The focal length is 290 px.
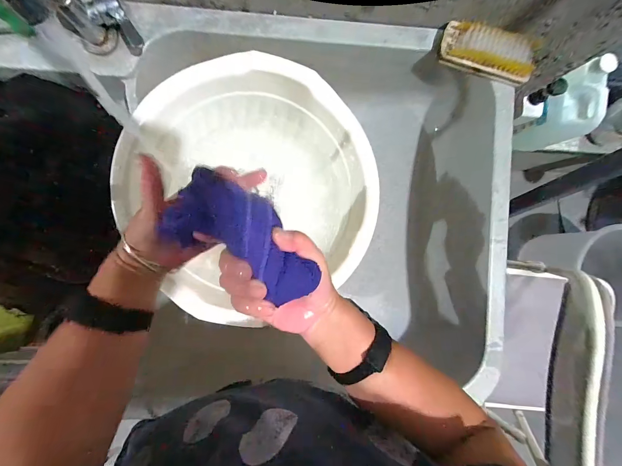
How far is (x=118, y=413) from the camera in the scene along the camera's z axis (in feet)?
0.876

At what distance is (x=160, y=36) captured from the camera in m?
0.378

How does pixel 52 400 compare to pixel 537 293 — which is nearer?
pixel 52 400

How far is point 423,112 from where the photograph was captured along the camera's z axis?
0.522 metres

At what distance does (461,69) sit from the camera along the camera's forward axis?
39.8 cm

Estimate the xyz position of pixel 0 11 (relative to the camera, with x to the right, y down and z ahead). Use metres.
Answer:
(-0.359, -0.256, 0.337)

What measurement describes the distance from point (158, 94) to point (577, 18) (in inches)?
21.12

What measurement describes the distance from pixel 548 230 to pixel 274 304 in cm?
116.4

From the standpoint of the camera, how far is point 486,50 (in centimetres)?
37.5

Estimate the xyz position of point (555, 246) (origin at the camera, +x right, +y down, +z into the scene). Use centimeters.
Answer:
(78.3, 4.4, 93.3)

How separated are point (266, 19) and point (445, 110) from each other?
315 mm

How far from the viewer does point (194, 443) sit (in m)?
0.264

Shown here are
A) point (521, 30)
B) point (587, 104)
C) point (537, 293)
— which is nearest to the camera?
point (521, 30)

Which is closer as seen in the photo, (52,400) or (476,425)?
(52,400)

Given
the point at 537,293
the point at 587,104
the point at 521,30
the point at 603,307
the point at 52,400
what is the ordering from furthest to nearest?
the point at 537,293
the point at 587,104
the point at 603,307
the point at 521,30
the point at 52,400

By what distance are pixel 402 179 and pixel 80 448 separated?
56.8 cm

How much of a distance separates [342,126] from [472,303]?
0.338 meters

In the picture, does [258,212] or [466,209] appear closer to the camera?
[258,212]

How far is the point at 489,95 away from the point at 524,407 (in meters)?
0.829

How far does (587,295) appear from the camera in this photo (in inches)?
17.96

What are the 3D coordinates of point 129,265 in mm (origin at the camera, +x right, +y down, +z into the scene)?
(-176, 32, 282)

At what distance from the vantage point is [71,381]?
24.2cm

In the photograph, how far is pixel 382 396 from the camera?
27.3 cm
